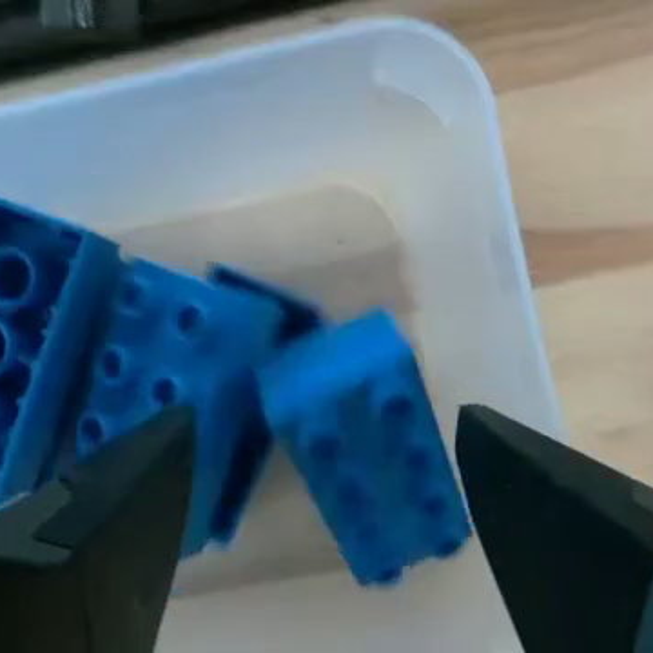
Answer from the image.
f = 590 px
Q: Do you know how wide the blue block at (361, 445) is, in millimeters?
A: That'd be about 29 millimeters.
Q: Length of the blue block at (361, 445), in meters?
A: 0.053 meters end to end.
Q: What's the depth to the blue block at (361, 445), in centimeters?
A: I'd say 11.6 centimeters.
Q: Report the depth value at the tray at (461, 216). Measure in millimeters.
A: Somewhere near 168 millimeters.
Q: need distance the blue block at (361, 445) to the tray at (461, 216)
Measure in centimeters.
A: About 8.3 centimeters.
